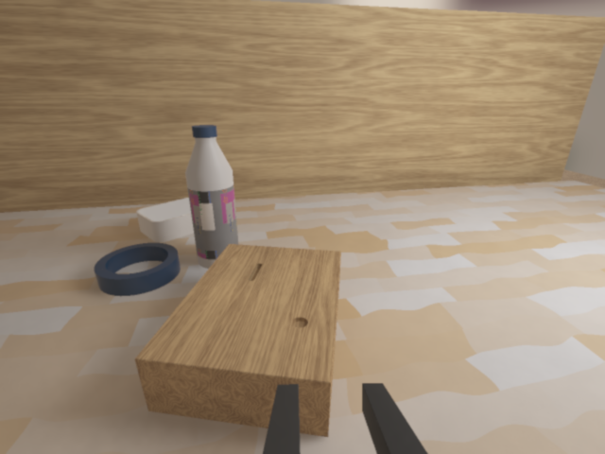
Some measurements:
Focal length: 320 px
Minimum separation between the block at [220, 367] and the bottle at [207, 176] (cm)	4
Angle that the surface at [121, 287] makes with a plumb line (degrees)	0
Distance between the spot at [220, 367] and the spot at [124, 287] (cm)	23
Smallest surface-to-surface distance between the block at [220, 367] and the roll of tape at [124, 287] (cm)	8
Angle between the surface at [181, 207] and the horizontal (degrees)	90
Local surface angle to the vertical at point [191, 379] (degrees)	0
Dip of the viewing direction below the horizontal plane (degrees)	23
